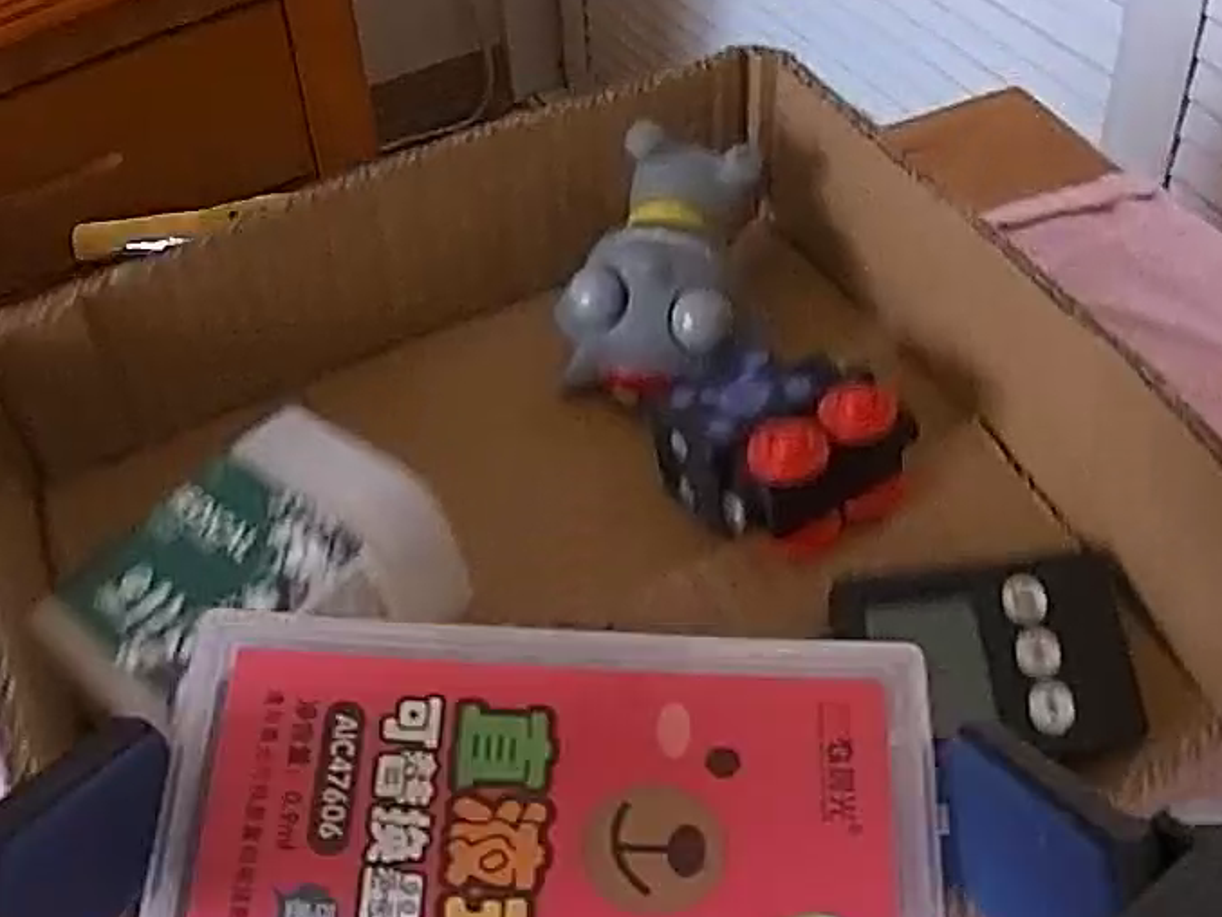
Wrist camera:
Question: Say which is more distant from the camera: the black-and-red toy car at column 789, row 450 or the cardboard box at column 398, row 295.
(A) the cardboard box
(B) the black-and-red toy car
Answer: (A)

Question: What distance is there between the black-and-red toy car at column 789, row 450 and the cardboard box at column 398, row 295?
(A) 25cm
(B) 13cm
Answer: (B)

Question: The black-and-red toy car at column 789, row 450 — how long is it?
(A) 4cm
(B) 6cm
Answer: (B)

